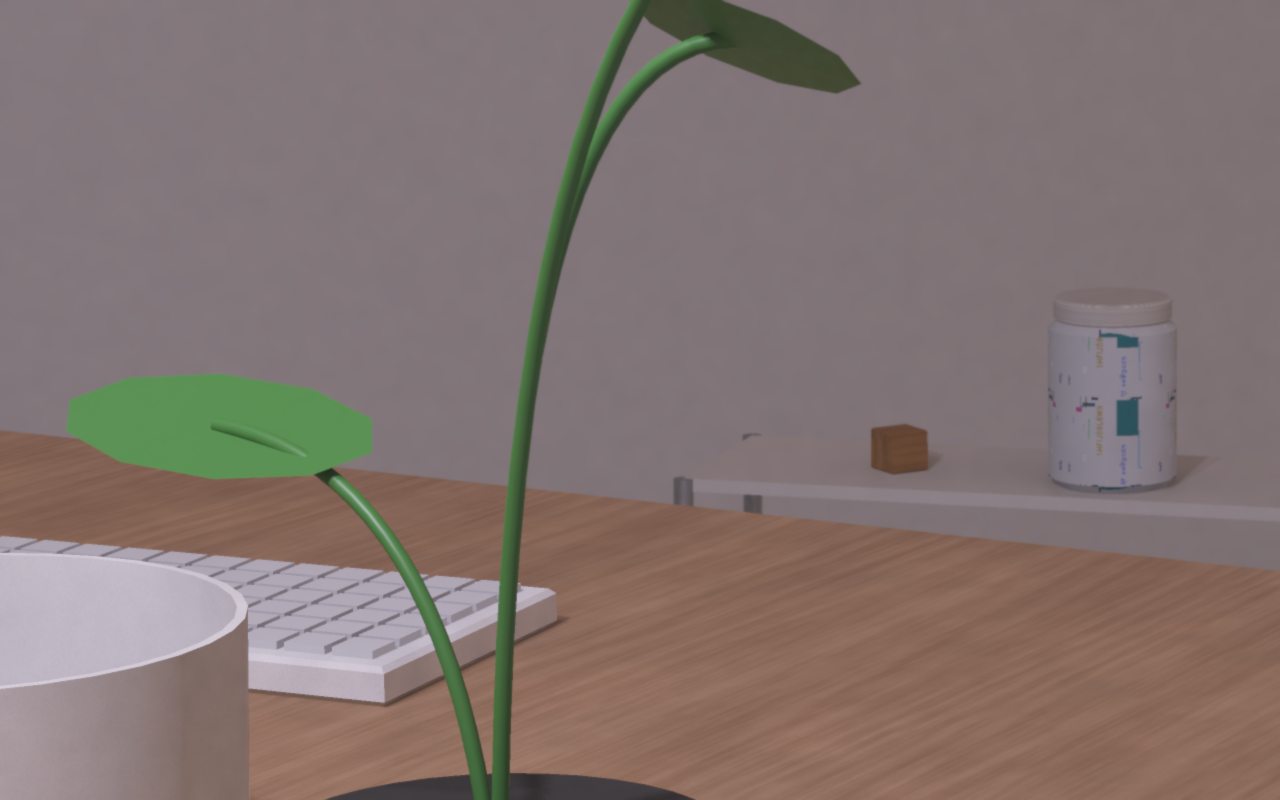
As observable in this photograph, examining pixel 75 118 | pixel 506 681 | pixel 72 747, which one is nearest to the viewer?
pixel 506 681

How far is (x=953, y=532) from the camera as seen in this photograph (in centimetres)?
505.4

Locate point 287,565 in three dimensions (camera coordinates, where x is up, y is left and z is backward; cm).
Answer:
(-6.2, 13.1, -163.7)

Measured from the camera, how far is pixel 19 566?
129.9 centimetres

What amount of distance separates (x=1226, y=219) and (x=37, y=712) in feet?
13.477

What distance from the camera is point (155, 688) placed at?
1.167 meters

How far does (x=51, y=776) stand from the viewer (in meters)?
1.151

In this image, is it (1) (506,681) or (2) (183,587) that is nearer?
(1) (506,681)

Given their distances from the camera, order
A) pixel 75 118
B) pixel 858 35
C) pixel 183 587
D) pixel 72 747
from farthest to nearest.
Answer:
pixel 858 35
pixel 75 118
pixel 183 587
pixel 72 747

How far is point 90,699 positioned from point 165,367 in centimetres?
345.8

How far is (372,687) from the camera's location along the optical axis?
1.494 meters

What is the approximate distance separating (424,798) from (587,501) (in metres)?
0.796

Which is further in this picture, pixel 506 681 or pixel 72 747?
pixel 72 747

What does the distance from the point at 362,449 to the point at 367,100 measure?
364.5cm

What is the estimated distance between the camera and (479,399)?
4.759 metres

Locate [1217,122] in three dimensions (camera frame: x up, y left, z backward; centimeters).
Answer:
(32.4, -67.4, -512.8)

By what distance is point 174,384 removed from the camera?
42.16 inches

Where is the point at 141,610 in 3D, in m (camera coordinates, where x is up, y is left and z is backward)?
(-0.062, 0.146, -1.286)

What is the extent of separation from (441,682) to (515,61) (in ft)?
10.570

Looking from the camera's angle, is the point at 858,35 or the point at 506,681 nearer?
the point at 506,681

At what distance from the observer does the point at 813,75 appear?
36.71 inches

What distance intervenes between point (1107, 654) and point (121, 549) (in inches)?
15.14

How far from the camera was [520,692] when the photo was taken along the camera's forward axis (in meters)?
1.512
